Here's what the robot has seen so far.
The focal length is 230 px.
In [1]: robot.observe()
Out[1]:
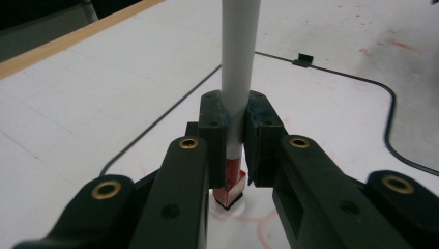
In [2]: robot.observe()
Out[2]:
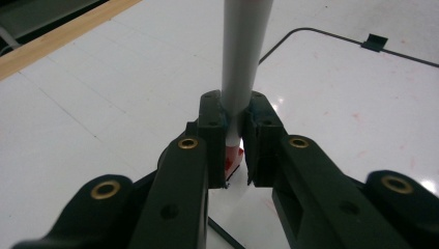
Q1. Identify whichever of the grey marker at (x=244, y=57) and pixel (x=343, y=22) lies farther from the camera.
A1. pixel (x=343, y=22)

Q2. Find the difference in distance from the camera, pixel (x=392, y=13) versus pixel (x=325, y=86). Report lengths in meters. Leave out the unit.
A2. 0.057

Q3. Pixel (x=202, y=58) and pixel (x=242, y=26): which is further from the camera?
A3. pixel (x=202, y=58)

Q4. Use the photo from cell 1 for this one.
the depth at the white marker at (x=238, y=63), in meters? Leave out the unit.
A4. 0.082

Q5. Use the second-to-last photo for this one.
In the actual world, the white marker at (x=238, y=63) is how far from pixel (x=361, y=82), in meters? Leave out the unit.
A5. 0.178

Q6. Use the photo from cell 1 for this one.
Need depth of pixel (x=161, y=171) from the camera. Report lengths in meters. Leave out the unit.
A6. 0.064

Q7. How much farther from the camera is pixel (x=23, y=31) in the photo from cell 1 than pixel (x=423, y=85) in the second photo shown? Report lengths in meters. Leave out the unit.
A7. 1.126

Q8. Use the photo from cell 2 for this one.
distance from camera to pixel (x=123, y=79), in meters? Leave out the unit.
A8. 0.218

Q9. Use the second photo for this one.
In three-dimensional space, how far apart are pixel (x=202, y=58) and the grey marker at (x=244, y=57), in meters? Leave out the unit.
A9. 0.155

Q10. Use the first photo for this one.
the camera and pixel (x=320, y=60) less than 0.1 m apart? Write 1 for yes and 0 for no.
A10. 0

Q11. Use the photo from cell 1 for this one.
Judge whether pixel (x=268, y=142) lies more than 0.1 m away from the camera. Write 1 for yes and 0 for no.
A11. 0

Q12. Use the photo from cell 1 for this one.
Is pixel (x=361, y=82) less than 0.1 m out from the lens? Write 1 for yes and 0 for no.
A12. 0

